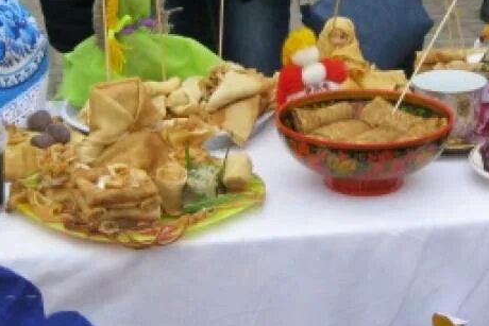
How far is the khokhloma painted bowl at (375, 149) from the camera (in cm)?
132.5
